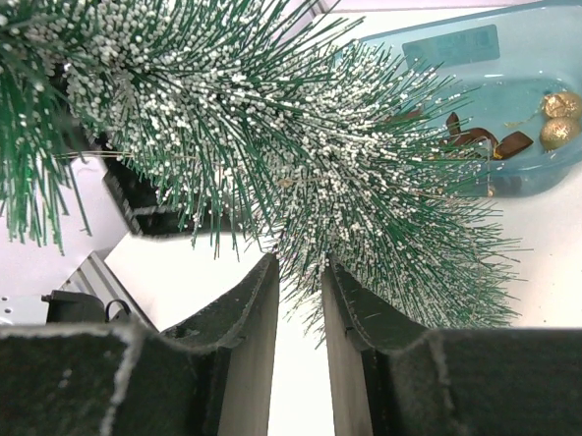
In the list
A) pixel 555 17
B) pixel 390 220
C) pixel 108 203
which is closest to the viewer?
pixel 390 220

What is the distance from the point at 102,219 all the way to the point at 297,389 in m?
0.548

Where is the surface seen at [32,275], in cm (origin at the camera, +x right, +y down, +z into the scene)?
(-48.2, 10.7, 72.5)

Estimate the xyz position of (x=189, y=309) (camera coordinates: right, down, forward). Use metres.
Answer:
(-0.145, 0.132, 0.554)

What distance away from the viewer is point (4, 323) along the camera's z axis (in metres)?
0.411

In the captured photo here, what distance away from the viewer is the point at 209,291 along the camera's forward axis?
555 mm

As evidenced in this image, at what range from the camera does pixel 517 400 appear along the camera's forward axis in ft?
0.096

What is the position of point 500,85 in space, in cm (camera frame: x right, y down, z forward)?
(27.7, -17.5, 49.6)

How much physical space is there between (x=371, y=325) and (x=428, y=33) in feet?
1.781

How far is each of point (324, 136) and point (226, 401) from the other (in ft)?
0.279

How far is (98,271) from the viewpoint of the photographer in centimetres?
71.7

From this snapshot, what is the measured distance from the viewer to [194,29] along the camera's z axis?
9.8cm

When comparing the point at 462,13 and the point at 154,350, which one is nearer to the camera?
the point at 154,350

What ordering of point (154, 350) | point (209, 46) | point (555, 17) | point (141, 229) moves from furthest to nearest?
point (555, 17) → point (141, 229) → point (209, 46) → point (154, 350)

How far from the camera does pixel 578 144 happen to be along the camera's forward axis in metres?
0.320

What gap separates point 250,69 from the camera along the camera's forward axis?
0.345 ft

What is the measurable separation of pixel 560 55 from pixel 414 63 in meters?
0.180

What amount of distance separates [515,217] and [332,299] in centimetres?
37.0

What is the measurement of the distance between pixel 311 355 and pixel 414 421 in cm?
40.5

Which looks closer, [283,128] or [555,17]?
[283,128]

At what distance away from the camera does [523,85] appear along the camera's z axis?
47.8cm

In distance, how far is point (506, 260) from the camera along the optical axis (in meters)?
0.374

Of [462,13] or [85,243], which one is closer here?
[462,13]
